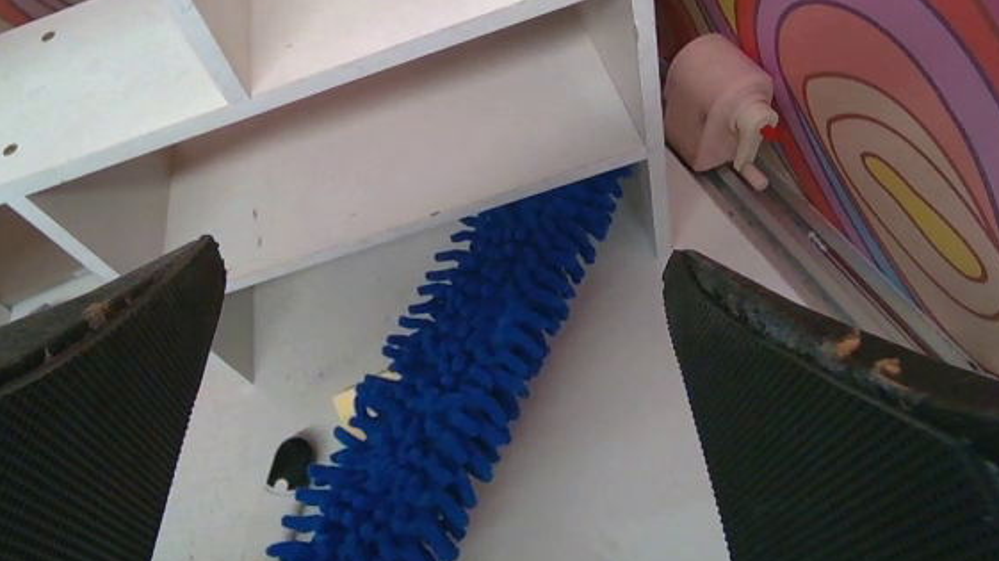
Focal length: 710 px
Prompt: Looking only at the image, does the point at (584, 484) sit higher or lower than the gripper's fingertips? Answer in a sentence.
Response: The point at (584, 484) is lower in the image.

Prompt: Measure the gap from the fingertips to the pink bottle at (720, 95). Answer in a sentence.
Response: The separation between the fingertips and the pink bottle at (720, 95) measures 39.4 cm.

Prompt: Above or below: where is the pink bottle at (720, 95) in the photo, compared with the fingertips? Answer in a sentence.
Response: The pink bottle at (720, 95) appears above the fingertips in the photo.

